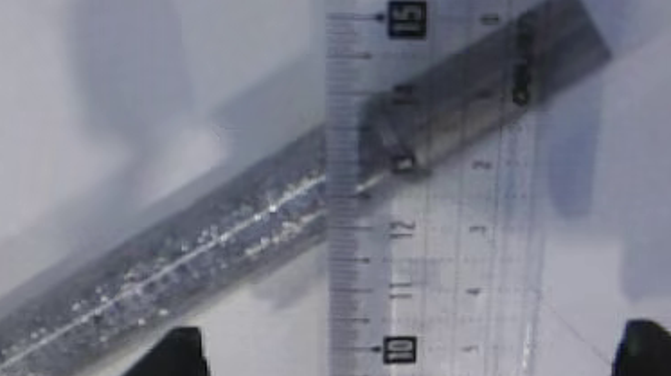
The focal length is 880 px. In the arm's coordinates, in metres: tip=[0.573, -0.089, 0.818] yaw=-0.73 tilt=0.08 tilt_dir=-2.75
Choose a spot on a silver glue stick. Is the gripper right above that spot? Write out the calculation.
Silver glue stick: pixel (162, 279)
Going straight down, the gripper lands at: (409, 256)
Offset right in the image ~ -0.039 m
Offset up in the image ~ -0.001 m
Image right, in the arm's axes = (cos(yaw), sin(yaw)) = (cos(-0.73), sin(-0.73)) = (0.745, -0.667)
Image up, in the arm's axes = (-sin(yaw), cos(yaw)) = (0.667, 0.745)
Move = offset right * image right + offset up * image up = -0.039 * (0.745, -0.667) + (-0.001) * (0.667, 0.745) = (-0.030, 0.025) m
New position = tip + move = (0.573, -0.089) + (-0.030, 0.025) = (0.543, -0.064) m
Length of the move = sqrt((-0.030)**2 + 0.025**2) = 0.039 m
Lined up (within 0.02 m)? 0.039 >= 0.02, so no
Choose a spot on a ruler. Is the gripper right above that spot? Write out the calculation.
Ruler: pixel (430, 362)
Going straight down, the gripper lands at: (409, 256)
Offset right in the image ~ 0.004 m
Offset up in the image ~ -0.021 m
Image right, in the arm's axes = (cos(yaw), sin(yaw)) = (cos(-0.73), sin(-0.73)) = (0.745, -0.667)
Image up, in the arm's axes = (-sin(yaw), cos(yaw)) = (0.667, 0.745)
Move = offset right * image right + offset up * image up = 0.004 * (0.745, -0.667) + (-0.021) * (0.667, 0.745) = (-0.011, -0.018) m
New position = tip + move = (0.573, -0.089) + (-0.011, -0.018) = (0.562, -0.107) m
Length of the move = sqrt((-0.011)**2 + (-0.018)**2) = 0.021 m
Lined up (within 0.02 m)? 0.021 >= 0.02, so no
